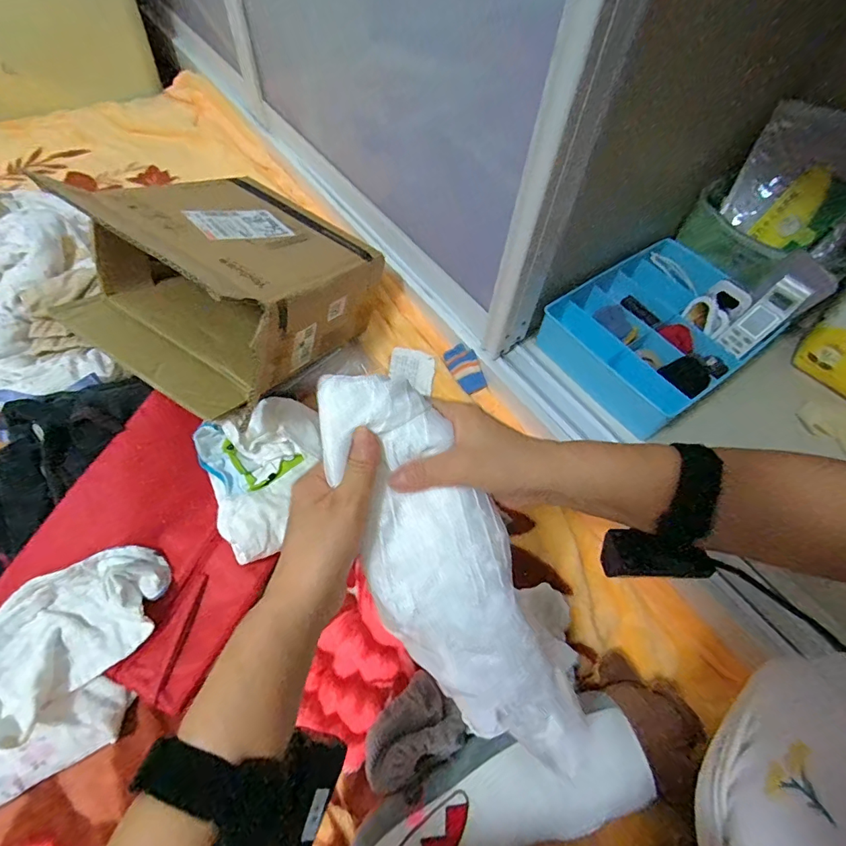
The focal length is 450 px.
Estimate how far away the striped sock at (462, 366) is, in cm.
74.2
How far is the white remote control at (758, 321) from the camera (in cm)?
69.8
